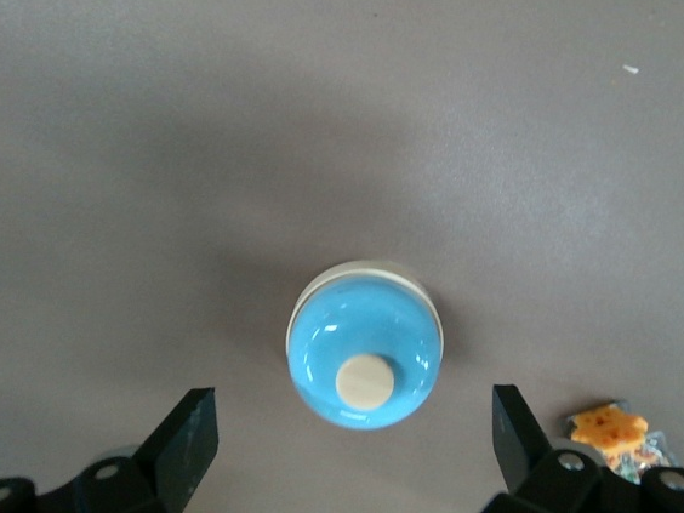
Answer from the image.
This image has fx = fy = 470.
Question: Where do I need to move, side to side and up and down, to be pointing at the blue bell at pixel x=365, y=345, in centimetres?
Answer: right: 0.4 centimeters, up: 1.8 centimeters

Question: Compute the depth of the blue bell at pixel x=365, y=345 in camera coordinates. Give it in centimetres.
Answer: 16.2 centimeters

